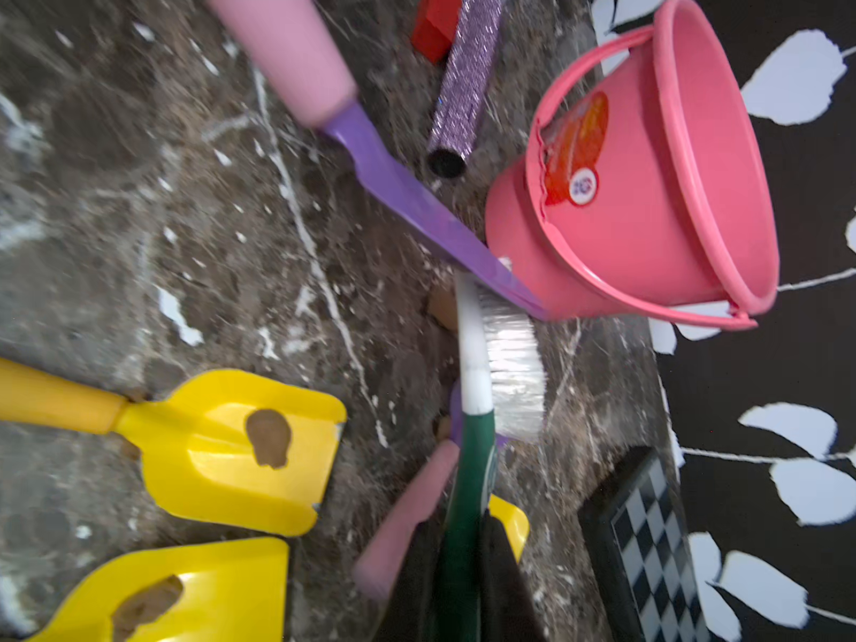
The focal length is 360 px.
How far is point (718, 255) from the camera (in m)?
0.203
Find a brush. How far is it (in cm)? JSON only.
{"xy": [514, 367], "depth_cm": 12.1}
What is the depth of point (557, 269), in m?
0.295
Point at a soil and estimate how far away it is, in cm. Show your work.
Pixel: (268, 437)
Edge pixels: (261, 409), (281, 467)
Size in pixels = sqrt((281 - 261)^2 + (467 - 409)^2) = 61 px
Actual size: about 3.2 cm
Depth = focal length * actual size / size in pixels = 360 * 3.2 / 61 = 18.9 cm
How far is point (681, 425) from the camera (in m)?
0.554
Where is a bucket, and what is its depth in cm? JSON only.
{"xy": [626, 223], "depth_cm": 23.5}
